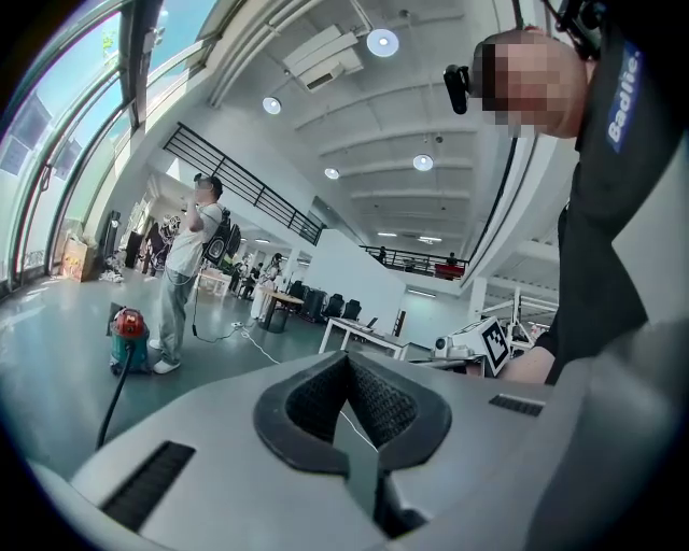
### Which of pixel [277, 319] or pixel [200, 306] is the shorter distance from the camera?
Pixel [200, 306].

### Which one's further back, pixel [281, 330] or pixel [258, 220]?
Pixel [258, 220].

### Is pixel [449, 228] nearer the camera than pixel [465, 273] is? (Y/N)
N.

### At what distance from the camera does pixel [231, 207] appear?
3.85 meters.

